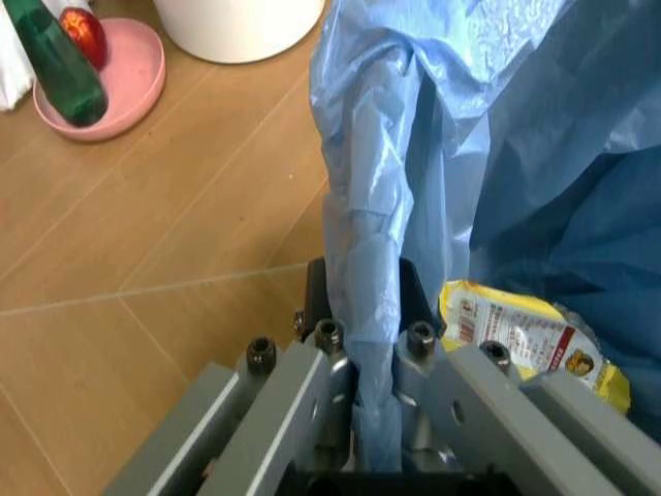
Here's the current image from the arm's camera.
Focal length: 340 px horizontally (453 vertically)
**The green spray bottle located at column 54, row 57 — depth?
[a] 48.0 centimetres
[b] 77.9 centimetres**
a

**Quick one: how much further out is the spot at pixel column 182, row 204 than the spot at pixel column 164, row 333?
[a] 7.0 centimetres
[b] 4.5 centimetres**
a

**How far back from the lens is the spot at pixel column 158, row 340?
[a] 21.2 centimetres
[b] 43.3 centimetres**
b

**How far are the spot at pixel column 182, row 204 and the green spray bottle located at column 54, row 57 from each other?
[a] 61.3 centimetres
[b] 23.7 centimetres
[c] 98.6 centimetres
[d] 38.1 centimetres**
b

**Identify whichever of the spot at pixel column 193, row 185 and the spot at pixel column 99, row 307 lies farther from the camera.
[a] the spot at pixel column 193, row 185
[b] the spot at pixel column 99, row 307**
a

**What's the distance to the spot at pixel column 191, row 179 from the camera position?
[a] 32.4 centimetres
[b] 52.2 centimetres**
b

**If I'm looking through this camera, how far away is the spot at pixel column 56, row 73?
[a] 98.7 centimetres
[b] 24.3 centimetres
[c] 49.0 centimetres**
c

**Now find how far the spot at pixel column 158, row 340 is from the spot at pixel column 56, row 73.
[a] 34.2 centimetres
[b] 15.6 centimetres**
a

